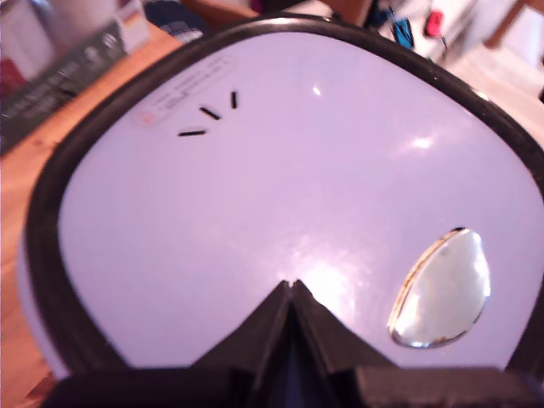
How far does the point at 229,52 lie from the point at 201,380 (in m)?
0.204

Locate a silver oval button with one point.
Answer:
(442, 289)

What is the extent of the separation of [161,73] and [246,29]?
6.0cm

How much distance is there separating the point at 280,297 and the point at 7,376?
313mm

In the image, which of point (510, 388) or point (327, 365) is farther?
point (327, 365)

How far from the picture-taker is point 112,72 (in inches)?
19.11

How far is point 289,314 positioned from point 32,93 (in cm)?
41.3

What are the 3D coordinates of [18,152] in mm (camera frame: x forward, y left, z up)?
(410, 272, 53)

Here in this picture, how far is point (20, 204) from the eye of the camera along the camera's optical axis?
38.2cm

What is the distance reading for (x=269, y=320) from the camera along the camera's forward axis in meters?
0.100

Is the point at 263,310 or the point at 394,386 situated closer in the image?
the point at 394,386

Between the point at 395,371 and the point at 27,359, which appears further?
the point at 27,359

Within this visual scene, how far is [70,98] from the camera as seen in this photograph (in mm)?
449

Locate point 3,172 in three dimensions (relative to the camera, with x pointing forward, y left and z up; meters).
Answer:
(0.397, 0.279, 0.031)

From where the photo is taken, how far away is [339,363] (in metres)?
0.080

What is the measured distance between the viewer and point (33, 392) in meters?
0.307

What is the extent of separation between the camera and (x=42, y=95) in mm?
414

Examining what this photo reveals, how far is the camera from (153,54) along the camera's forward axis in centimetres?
51.0
